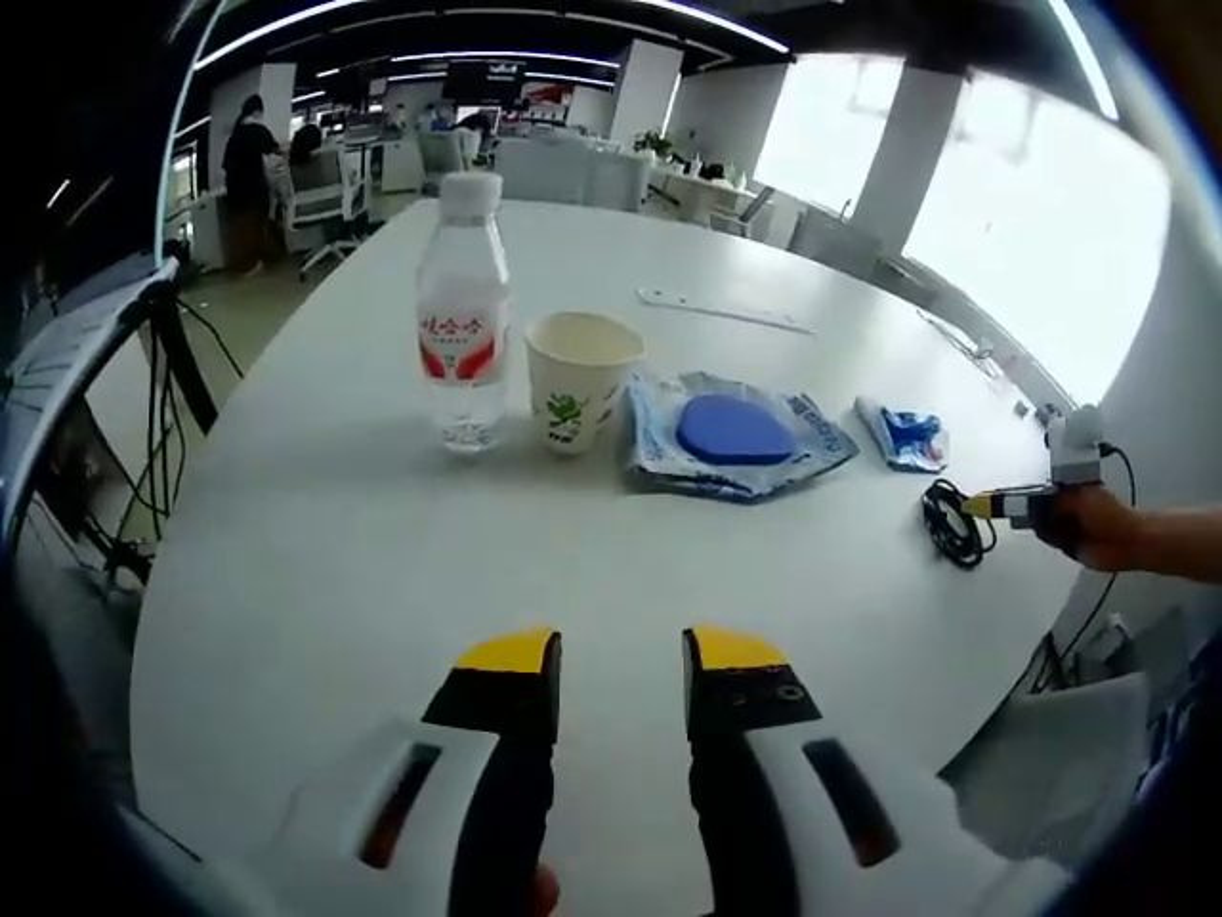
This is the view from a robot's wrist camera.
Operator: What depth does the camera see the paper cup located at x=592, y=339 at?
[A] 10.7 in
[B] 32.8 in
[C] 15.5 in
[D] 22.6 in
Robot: [A] 10.7 in
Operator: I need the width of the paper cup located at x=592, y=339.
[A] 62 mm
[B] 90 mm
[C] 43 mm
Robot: [A] 62 mm
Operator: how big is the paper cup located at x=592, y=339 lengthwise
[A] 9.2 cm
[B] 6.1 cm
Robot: [A] 9.2 cm
